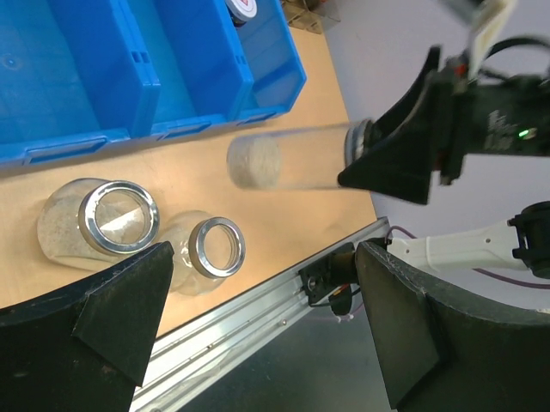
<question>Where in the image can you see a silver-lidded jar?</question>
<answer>(284, 158)</answer>
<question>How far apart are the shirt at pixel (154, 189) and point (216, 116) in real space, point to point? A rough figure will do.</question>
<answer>can't see any shirt</answer>
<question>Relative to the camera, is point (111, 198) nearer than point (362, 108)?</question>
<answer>yes</answer>
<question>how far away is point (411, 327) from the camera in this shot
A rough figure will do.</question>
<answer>9 centimetres</answer>
